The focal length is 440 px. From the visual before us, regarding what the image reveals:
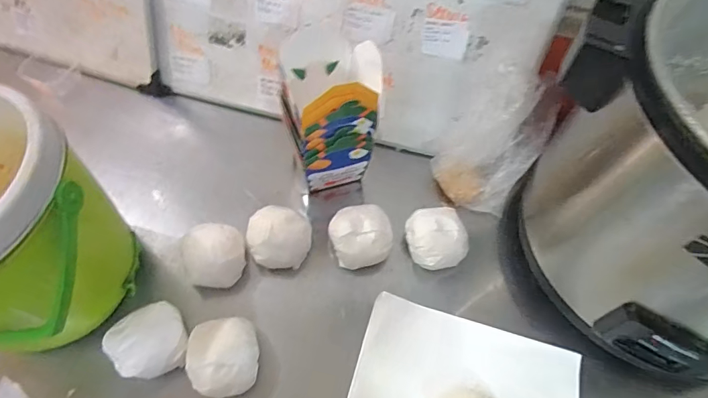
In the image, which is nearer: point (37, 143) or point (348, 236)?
point (37, 143)

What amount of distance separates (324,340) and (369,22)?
0.43 meters

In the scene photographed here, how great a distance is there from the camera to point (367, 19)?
1.962 feet

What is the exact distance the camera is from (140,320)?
49.6 cm

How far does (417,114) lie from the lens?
2.176 feet

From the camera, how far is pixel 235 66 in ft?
2.27

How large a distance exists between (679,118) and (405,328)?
367mm

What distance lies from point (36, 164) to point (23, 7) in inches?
21.06

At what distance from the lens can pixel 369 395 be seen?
1.714ft

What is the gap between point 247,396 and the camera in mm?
522

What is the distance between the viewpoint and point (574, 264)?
567 mm

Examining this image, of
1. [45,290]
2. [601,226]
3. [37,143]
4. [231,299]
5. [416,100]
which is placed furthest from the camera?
[416,100]

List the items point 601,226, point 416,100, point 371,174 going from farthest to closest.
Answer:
1. point 371,174
2. point 416,100
3. point 601,226

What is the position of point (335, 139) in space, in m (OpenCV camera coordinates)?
(-0.023, -0.075, 0.551)

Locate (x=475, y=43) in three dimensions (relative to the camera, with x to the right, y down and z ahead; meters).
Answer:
(0.165, -0.212, 0.592)

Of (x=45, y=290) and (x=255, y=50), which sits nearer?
(x=45, y=290)

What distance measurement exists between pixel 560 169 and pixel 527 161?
3.54 inches

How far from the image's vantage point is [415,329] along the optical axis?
22.01 inches

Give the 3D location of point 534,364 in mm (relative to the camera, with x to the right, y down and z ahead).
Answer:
(230, 210, 554)

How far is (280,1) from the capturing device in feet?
2.02

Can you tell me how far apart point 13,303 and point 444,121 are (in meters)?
0.56

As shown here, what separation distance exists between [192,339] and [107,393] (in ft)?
0.40
